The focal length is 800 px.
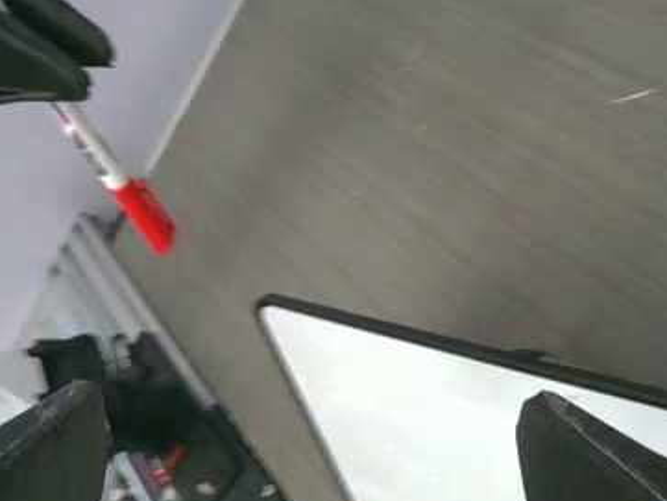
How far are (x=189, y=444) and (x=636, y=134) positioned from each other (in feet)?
1.45

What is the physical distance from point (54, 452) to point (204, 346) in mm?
613

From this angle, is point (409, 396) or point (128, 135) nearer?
point (409, 396)

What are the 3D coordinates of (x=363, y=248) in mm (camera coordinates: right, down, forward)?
(22, -1, 617)

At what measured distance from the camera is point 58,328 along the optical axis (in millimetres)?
900

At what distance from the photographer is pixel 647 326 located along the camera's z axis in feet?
1.49

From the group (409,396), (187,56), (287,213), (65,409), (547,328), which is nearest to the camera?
(65,409)

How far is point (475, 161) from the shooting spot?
0.57 metres

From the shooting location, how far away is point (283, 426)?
631mm

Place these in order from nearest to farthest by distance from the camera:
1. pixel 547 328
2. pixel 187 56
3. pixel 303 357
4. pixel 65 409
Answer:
pixel 65 409, pixel 303 357, pixel 547 328, pixel 187 56

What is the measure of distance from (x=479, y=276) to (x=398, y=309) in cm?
7.0

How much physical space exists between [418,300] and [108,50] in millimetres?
326

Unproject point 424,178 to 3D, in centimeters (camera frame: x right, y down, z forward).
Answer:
(6.6, -5.2, 59.3)

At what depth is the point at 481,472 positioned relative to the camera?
0.37 meters

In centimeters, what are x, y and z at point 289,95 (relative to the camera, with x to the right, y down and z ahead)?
(-4.0, -13.7, 72.0)

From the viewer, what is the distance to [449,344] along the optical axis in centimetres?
32.7

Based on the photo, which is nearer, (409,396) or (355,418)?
(409,396)

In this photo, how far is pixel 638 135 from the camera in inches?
19.22

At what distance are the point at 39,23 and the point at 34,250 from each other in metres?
0.66

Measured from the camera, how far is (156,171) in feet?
2.76

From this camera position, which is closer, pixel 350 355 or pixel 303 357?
pixel 350 355

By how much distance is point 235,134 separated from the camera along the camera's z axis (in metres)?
0.76

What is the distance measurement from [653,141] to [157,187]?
1.677ft
